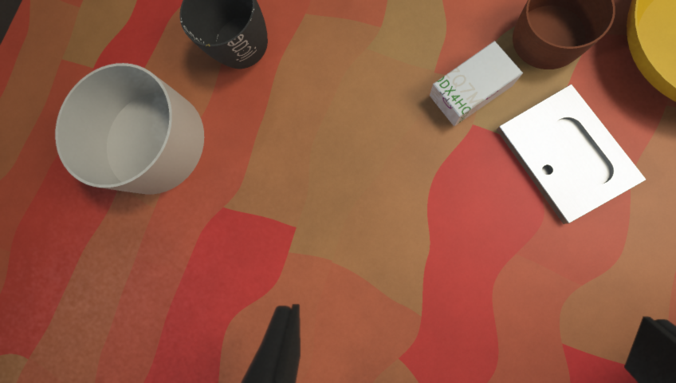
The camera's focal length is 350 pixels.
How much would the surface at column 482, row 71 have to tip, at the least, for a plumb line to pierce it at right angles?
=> Around 0°.
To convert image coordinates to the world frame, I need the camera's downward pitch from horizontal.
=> Around 79°.
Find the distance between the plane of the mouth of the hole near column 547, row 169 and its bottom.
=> Around 0.7 cm.
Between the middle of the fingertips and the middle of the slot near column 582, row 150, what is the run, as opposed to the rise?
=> Around 15.0 cm.
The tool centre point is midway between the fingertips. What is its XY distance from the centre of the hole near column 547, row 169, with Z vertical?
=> Around 12.2 cm.
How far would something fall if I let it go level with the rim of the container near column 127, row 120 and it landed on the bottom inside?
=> Around 4.6 cm.
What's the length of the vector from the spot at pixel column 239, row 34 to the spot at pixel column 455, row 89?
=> Around 16.4 cm.
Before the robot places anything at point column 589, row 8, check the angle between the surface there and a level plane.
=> Around 87°.
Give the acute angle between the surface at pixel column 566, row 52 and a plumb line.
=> Around 0°.
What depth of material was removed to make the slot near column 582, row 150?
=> Around 0.5 cm.
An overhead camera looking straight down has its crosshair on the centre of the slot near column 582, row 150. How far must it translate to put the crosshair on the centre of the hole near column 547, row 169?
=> Around 2.8 cm.
